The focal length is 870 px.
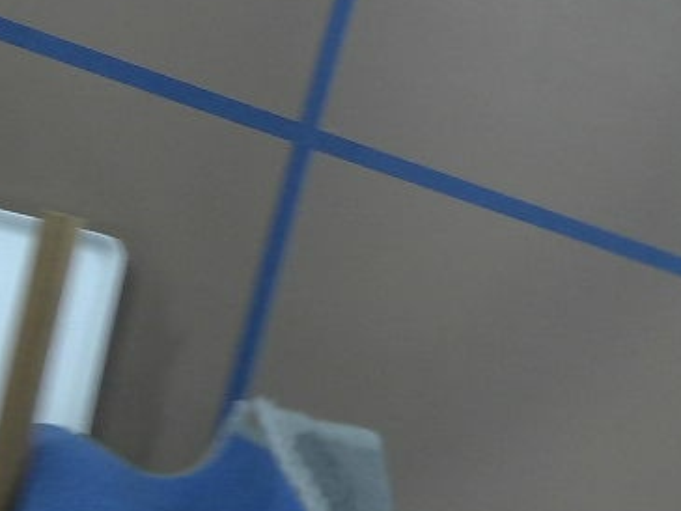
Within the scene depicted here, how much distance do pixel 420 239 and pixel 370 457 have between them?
0.24 m

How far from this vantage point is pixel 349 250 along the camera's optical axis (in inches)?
16.54

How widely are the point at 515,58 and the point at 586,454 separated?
0.675 feet

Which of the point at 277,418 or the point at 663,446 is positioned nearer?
the point at 277,418

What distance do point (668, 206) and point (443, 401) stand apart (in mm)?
163

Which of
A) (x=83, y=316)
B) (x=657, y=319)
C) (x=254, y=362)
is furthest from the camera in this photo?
(x=657, y=319)

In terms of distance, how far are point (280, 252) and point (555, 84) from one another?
17.0cm

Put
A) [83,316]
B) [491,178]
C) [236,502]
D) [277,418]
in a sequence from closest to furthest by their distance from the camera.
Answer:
[277,418]
[236,502]
[83,316]
[491,178]

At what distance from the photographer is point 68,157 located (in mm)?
380

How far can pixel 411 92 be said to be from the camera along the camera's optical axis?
430 mm

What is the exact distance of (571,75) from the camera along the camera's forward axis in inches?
17.97

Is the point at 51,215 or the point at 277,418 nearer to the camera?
the point at 277,418

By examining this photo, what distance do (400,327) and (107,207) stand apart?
5.96 inches

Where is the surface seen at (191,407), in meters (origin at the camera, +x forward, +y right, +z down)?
(0.397, -0.068, 0.069)

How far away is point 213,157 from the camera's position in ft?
1.31

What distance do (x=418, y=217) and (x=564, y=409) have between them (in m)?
0.12

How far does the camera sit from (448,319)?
43.6 centimetres

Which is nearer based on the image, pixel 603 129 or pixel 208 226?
pixel 208 226

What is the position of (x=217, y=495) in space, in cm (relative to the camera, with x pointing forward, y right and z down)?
(23.6, -3.3, 6.5)

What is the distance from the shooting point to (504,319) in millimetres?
445

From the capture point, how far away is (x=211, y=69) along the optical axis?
40.0 centimetres

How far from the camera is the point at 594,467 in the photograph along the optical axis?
0.46m

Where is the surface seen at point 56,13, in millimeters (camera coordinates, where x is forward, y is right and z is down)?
(378, -127, -108)
